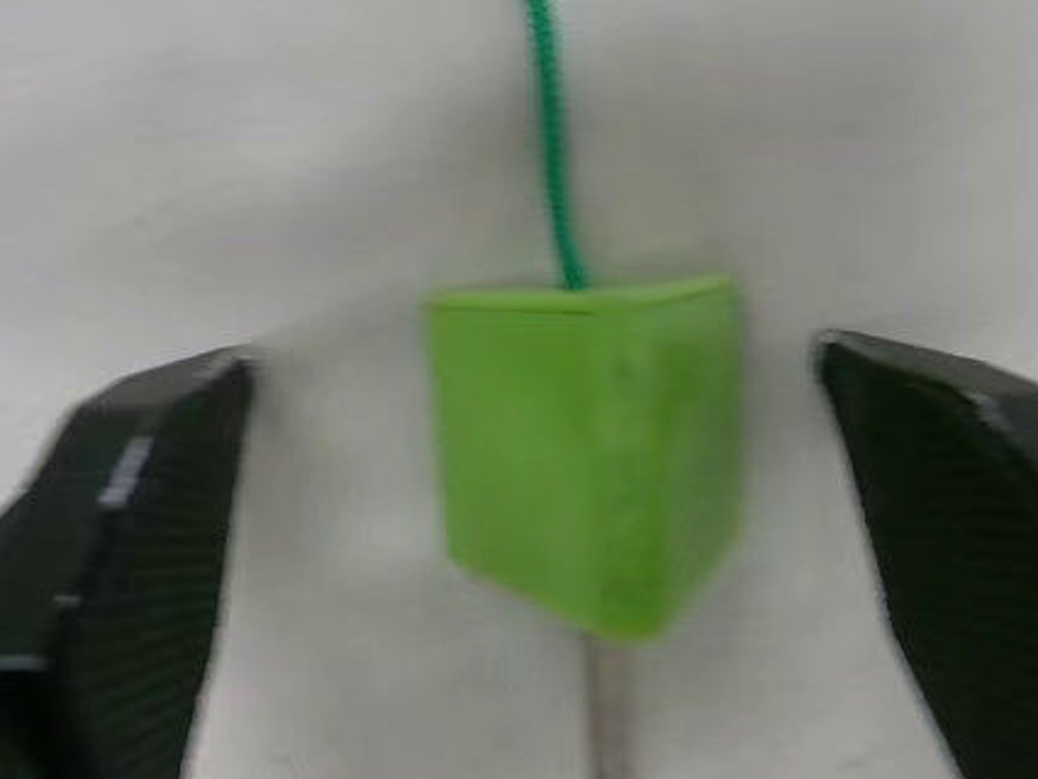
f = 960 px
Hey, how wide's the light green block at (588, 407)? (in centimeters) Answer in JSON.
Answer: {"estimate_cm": 3.0}
